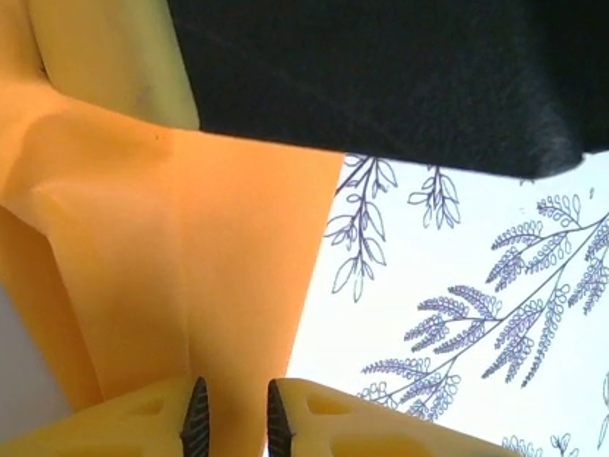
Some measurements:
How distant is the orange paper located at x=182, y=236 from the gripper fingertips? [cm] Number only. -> 2.9
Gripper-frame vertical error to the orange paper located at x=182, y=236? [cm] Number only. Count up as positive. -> 2.4
